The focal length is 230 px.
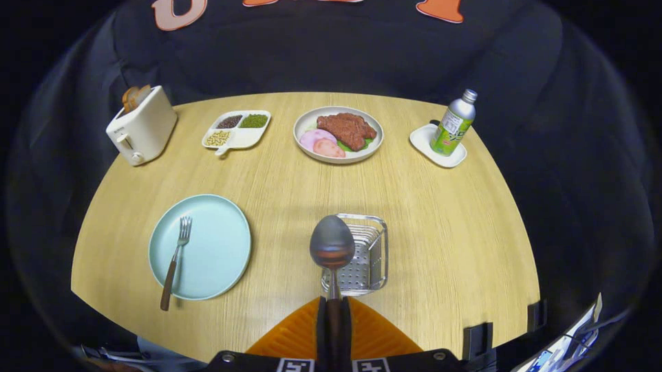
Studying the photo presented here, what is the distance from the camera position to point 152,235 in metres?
0.297

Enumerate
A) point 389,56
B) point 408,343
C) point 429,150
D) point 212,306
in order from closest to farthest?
point 408,343 < point 212,306 < point 429,150 < point 389,56

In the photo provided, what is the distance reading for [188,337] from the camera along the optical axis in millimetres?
219

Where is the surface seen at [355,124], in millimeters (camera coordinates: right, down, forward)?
(55, -161, 495)

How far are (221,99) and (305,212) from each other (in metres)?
0.586

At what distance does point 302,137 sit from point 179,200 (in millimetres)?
305

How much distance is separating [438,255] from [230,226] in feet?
1.161

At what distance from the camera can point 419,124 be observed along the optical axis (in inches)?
22.77

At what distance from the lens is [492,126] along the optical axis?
0.757 meters

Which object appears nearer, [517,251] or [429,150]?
[517,251]

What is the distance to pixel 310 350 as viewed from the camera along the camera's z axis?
69 millimetres

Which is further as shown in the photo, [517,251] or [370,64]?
[370,64]

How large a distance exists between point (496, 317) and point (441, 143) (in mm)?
429

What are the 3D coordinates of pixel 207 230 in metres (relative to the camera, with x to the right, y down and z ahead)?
(-0.215, 0.084, 0.343)

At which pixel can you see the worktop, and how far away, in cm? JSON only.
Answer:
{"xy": [453, 226], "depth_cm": 37.0}

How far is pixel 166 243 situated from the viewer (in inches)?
12.34

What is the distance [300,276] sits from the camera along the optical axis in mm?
307

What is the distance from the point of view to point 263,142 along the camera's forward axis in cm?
50.4
